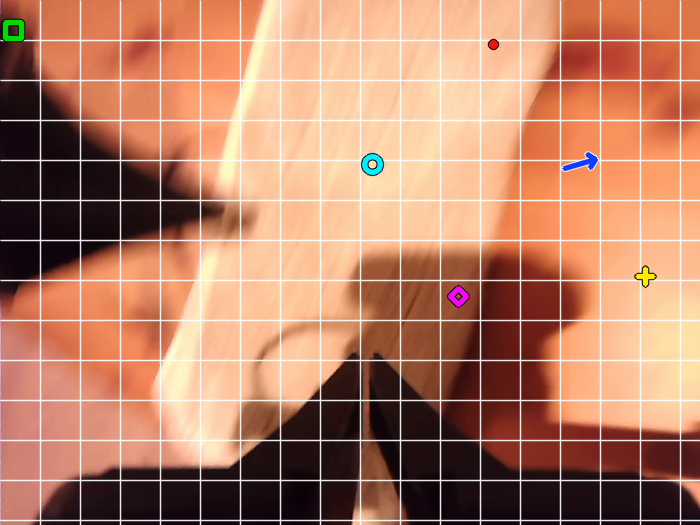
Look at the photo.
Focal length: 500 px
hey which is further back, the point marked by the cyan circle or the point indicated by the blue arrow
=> the point marked by the cyan circle
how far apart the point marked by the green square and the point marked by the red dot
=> 201 millimetres
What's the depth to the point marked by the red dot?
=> 221 millimetres
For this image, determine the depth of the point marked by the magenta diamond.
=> 210 millimetres
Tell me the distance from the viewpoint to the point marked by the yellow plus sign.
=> 184 millimetres
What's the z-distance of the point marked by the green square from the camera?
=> 202 millimetres
